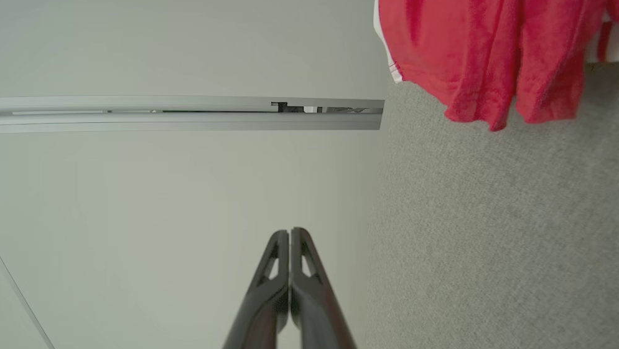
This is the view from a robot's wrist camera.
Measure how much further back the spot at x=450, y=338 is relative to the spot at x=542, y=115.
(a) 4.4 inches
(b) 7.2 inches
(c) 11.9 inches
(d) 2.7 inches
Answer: (a)
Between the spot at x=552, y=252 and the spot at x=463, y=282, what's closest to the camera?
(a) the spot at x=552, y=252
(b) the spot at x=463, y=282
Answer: (a)
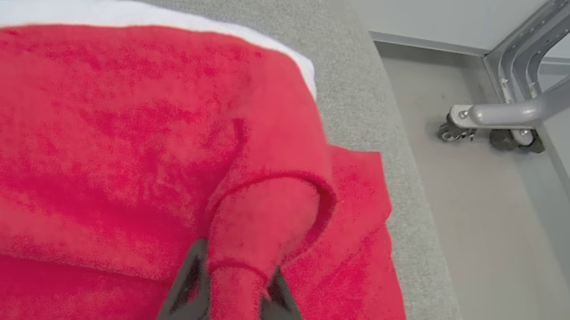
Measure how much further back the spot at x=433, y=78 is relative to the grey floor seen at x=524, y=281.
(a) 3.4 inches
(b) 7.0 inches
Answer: (b)
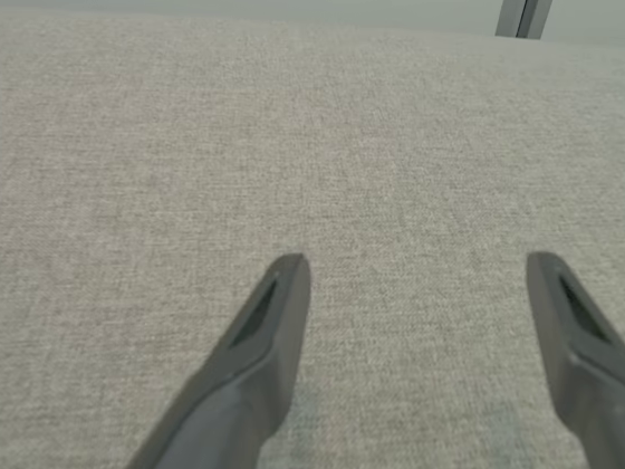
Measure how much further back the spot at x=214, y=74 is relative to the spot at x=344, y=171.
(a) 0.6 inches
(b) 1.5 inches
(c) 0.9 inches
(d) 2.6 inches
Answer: (d)
